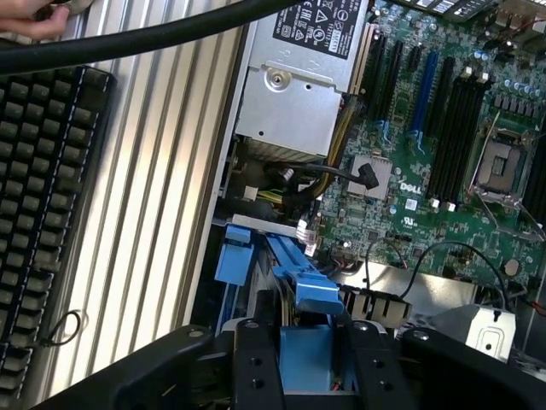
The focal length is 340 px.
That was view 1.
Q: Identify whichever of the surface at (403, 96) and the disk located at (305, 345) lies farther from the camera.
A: the surface at (403, 96)
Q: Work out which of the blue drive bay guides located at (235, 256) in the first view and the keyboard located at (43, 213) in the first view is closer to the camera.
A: the blue drive bay guides
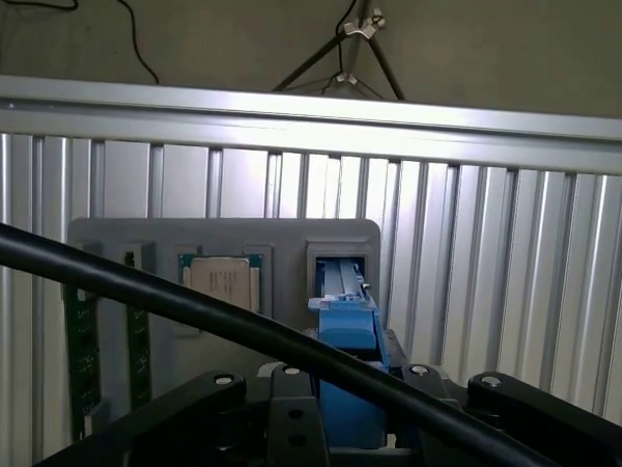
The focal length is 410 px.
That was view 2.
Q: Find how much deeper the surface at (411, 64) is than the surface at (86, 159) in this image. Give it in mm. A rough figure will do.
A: 835 mm
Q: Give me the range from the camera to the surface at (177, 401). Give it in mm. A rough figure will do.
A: 93 mm
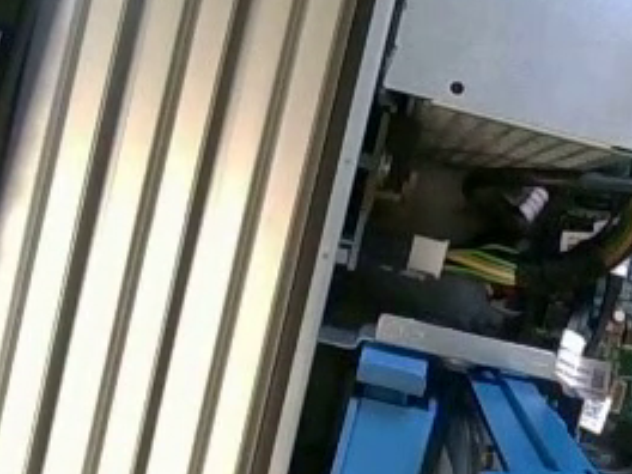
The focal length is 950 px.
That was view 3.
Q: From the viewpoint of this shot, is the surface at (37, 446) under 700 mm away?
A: yes
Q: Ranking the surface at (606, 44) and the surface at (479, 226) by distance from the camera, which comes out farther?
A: the surface at (479, 226)
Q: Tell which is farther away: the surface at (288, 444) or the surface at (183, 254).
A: the surface at (183, 254)
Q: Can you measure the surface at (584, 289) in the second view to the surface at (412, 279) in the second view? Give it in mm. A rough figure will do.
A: 120 mm
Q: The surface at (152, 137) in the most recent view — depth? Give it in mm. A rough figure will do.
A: 393 mm
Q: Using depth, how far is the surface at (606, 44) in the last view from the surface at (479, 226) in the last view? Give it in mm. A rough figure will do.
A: 147 mm
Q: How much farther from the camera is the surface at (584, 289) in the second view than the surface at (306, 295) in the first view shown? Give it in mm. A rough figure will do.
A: 155 mm
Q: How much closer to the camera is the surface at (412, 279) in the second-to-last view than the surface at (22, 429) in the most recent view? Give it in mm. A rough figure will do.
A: 120 mm
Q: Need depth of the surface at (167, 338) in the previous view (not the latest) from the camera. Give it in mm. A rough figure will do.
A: 262 mm
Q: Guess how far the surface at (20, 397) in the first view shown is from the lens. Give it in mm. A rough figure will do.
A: 352 mm
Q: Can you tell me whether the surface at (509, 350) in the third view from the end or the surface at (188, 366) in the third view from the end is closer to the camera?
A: the surface at (188, 366) in the third view from the end
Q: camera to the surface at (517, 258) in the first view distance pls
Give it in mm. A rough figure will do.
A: 412 mm
